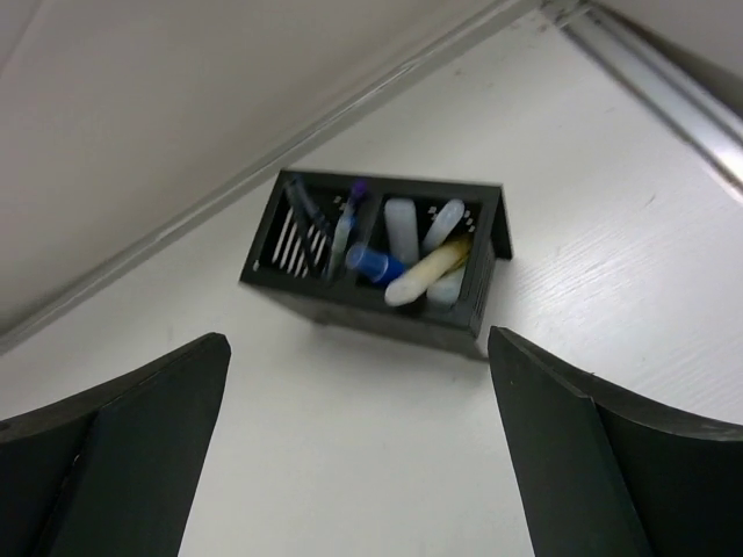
Question: Distance between end-effector fingertips and the blue-capped marker at <372, 263> in cm? Format: JSON
Answer: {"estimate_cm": 17.6}

Question: Work out how far left or right the container at <376, 303> is from the claw. (Unit: cm) Format: JSON Count left as positive.
Answer: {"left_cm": -0.8}

Question: From the fingertips, how far forward (along the gripper axis) is the yellow highlighter at <425, 272> in cm? Format: JSON
Answer: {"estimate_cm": 12.3}

Question: How far away along the pointing direction is the container at <376, 303> from the gripper fingertips in cm? Format: JSON
Answer: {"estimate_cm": 11.3}

Question: need to line the fingers up with the yellow highlighter at <425, 272>, which way, left or right? Format: JSON
Answer: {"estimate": "right"}

